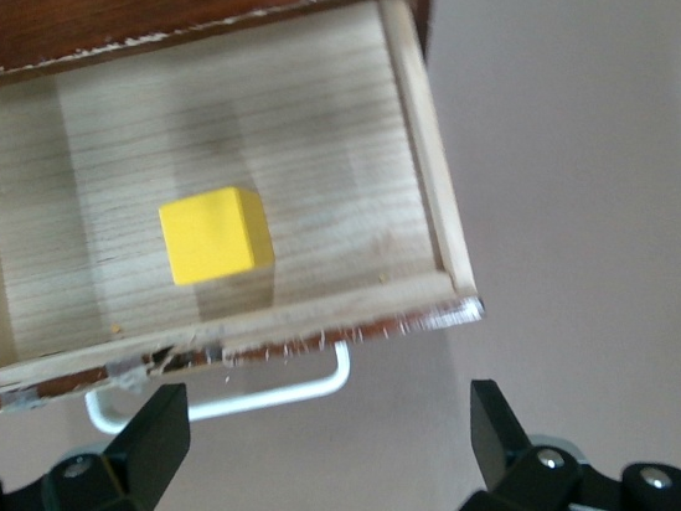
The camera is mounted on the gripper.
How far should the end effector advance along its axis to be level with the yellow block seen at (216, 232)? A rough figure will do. 12 cm
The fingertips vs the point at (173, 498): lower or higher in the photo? higher
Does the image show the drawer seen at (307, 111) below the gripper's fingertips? no
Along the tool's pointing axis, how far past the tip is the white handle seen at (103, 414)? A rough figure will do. 12 cm
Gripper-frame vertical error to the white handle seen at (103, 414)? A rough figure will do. down 8 cm
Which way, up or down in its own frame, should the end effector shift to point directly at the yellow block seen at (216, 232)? up
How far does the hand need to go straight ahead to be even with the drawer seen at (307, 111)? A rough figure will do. 17 cm
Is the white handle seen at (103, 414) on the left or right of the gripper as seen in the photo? left
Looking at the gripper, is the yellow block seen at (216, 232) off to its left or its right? left
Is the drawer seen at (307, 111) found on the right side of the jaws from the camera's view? no
